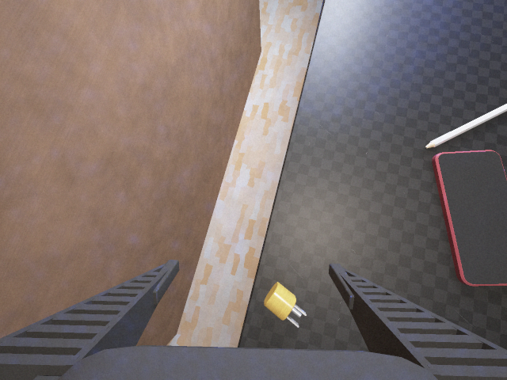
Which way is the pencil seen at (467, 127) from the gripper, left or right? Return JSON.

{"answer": "right"}

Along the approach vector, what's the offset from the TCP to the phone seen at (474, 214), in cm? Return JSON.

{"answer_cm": 9.7}

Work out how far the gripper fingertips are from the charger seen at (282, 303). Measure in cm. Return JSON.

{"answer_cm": 9.7}

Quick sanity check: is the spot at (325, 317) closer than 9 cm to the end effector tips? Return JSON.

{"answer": false}

